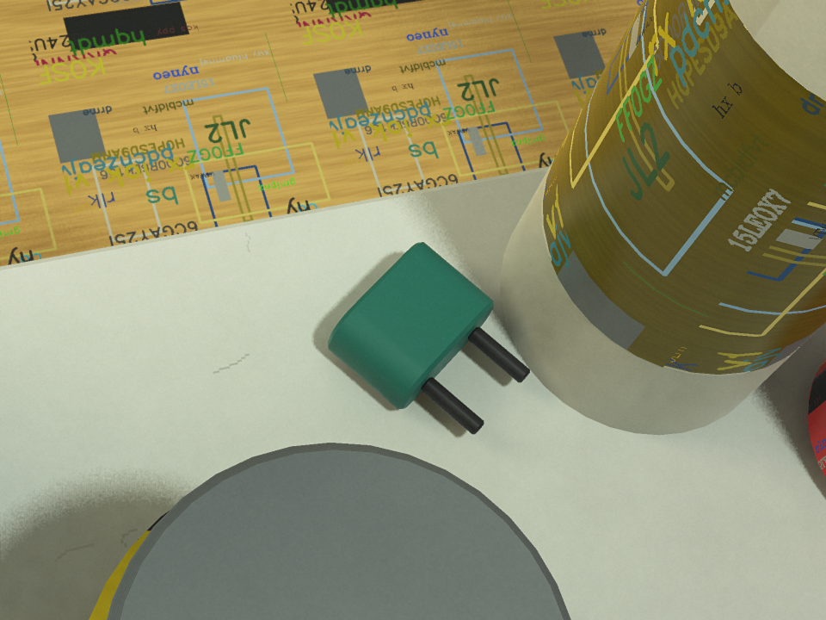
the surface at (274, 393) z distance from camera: 406 mm
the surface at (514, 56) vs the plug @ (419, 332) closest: The plug @ (419, 332)
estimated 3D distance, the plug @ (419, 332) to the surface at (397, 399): 17 mm
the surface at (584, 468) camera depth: 414 mm
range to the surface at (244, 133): 1189 mm
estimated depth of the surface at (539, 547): 403 mm
